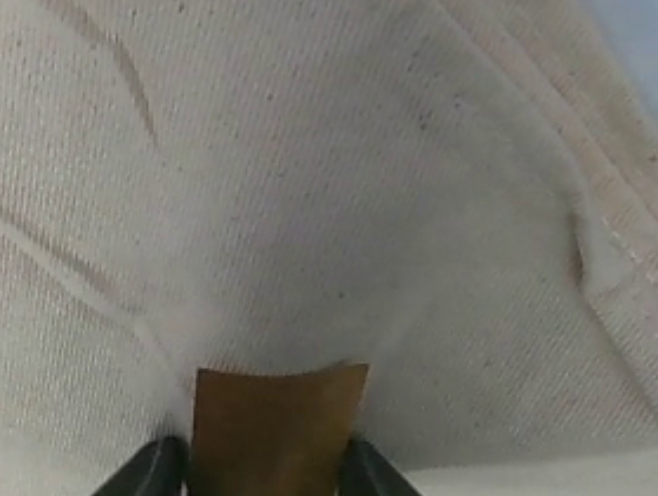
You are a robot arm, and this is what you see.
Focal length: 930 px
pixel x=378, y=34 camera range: 4.3 inches
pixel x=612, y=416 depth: 5.6 inches
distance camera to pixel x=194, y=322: 5.1 inches
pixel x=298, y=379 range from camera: 5.1 inches
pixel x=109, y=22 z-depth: 4.2 inches
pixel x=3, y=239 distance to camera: 4.7 inches
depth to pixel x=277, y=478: 5.3 inches
